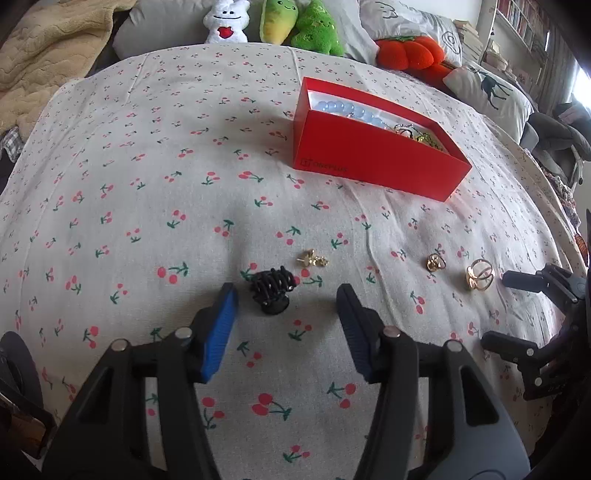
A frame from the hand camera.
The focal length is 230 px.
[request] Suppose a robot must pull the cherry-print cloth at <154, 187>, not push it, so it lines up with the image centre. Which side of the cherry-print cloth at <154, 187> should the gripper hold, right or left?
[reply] right
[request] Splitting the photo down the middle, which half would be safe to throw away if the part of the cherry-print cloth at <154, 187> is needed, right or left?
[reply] right
